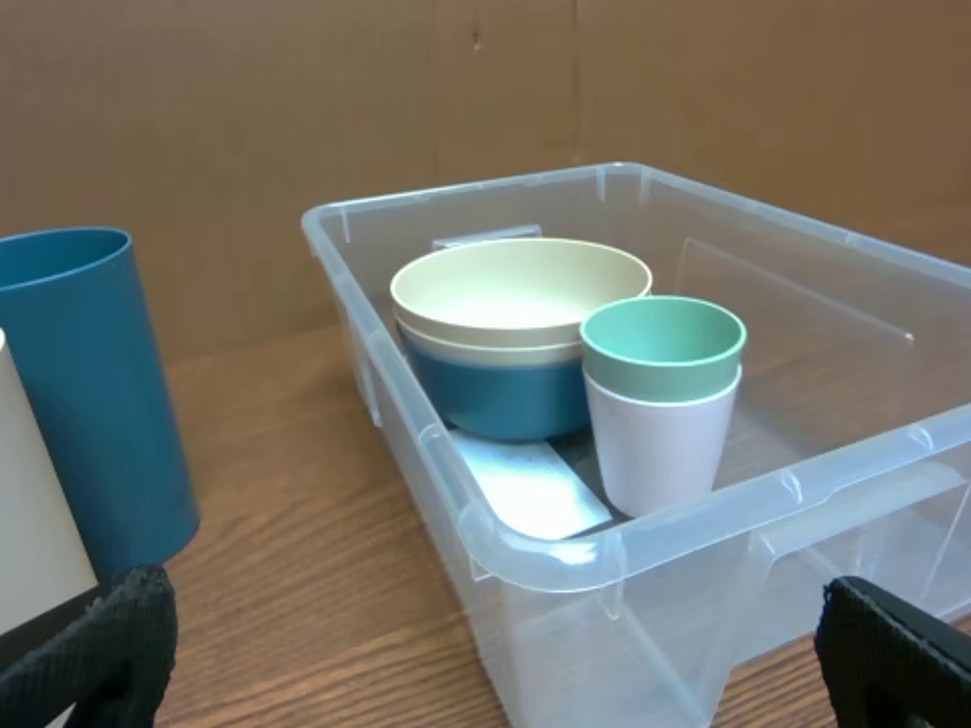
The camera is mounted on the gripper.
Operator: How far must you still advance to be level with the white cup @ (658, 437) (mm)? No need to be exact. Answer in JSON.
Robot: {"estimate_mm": 187}
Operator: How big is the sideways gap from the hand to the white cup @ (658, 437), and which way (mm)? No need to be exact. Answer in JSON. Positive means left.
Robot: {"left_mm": -72}
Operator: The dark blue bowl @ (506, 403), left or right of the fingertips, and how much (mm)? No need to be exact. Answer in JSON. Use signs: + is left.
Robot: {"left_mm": -2}
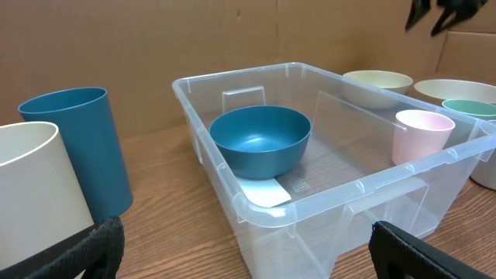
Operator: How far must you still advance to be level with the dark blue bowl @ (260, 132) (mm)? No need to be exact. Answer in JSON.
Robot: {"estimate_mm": 374}
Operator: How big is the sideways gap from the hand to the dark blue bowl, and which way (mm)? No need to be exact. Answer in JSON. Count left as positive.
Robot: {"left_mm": -22}
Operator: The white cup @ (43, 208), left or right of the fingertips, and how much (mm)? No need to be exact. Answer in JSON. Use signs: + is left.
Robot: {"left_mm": 169}
